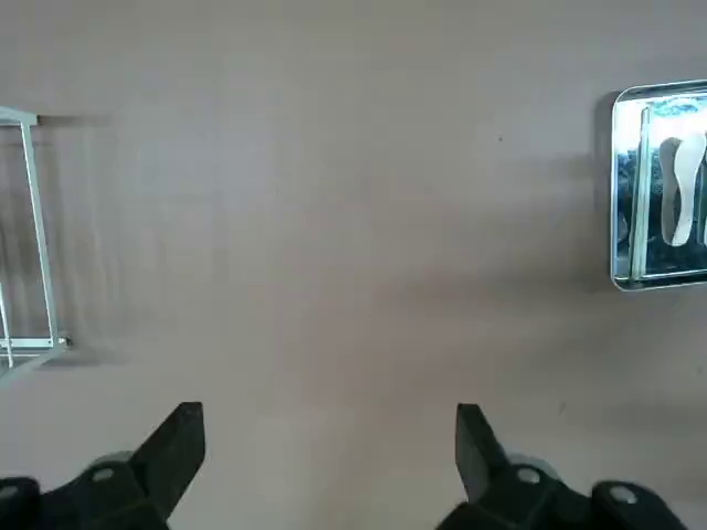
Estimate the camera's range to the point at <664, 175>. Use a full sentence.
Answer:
The estimated depth of the point at <664, 175> from the camera is 0.564 meters.
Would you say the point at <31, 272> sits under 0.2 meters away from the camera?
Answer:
nope
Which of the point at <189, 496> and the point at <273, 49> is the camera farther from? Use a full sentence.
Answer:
Comparing the point at <189, 496> with the point at <273, 49>, the object at greater depth is the point at <189, 496>.
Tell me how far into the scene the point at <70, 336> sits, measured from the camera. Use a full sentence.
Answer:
The point at <70, 336> has a depth from the camera of 0.596 meters.
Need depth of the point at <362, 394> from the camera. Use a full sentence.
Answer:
The scene depth at the point at <362, 394> is 0.619 meters.
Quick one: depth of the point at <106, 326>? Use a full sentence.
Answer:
The distance between the lens and the point at <106, 326> is 0.594 meters.
